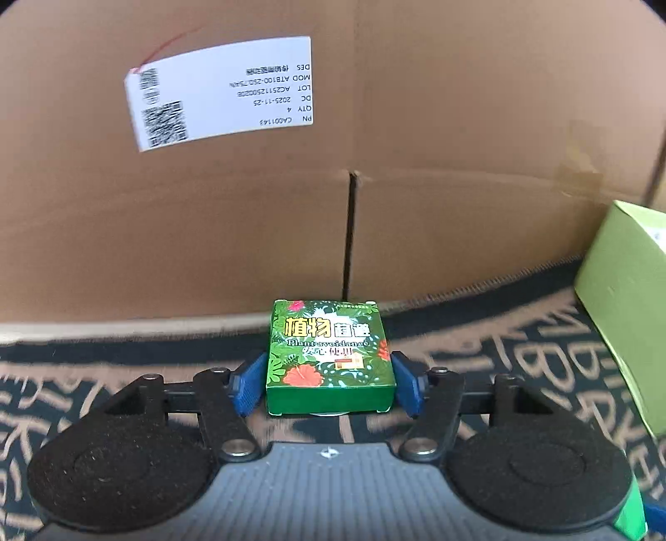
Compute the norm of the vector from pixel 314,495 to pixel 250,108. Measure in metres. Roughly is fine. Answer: 0.13 m
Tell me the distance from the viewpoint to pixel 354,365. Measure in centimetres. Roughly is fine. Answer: Looks like 12 cm.
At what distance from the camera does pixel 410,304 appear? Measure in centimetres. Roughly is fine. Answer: 20 cm from the camera.
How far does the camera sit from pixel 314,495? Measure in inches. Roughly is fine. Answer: It's about 2 in away.
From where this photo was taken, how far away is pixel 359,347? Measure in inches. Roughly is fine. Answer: Roughly 5 in.
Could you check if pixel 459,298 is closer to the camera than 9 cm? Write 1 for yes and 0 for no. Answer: 0
